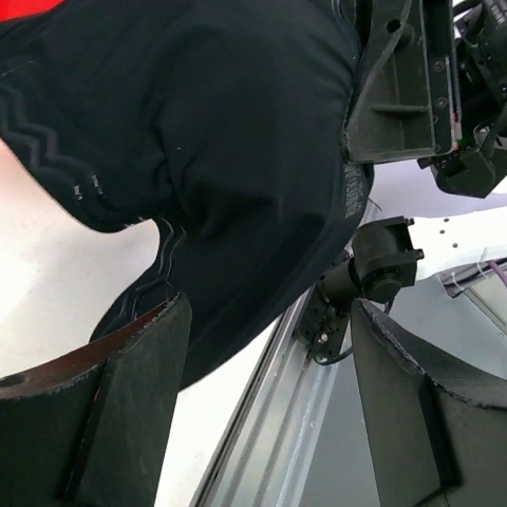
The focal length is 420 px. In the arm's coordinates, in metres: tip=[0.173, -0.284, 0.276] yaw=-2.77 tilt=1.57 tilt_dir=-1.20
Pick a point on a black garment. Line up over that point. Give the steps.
Black garment: at (189, 115)
Spot straight below the gripper: (220, 342)
Error right in the picture ≈ -0.050 m
Error up in the picture ≈ 0.053 m
Picture right, in the arm's axes = (cos(yaw), sin(yaw)) = (cos(-2.77), sin(-2.77)) = (-0.932, -0.363)
Picture up, in the arm's axes = (-sin(yaw), cos(yaw)) = (0.363, -0.932)
Move = error right * picture right + error up * picture up = -0.050 * (-0.932, -0.363) + 0.053 * (0.363, -0.932) = (0.066, -0.031) m
New position = tip + move = (0.173, -0.284) + (0.066, -0.031) = (0.239, -0.315) m
Length of the move = sqrt(0.066^2 + (-0.031)^2) = 0.073 m
Lined up before the move (within 0.02 m)? 0.073 >= 0.02, so no
